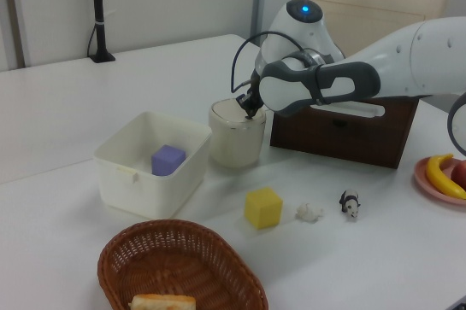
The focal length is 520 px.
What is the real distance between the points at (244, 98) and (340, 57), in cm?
26.4
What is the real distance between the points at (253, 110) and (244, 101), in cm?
7.5
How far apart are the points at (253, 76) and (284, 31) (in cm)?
17.8
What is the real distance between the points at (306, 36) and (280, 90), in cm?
12.2
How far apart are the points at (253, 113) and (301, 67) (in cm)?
32.6
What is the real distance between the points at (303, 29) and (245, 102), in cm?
26.9
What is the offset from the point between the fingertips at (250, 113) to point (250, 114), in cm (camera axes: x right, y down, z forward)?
0.2, 0.5, -1.3
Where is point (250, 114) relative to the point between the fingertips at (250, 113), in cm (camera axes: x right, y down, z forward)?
0.2, 0.3, -1.5
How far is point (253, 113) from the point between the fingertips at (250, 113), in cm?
2.4
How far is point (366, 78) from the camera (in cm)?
78.7
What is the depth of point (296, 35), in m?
0.950
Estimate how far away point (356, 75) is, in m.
0.793
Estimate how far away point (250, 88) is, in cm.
113.7
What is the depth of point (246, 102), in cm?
116.2
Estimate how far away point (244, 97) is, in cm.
115.2
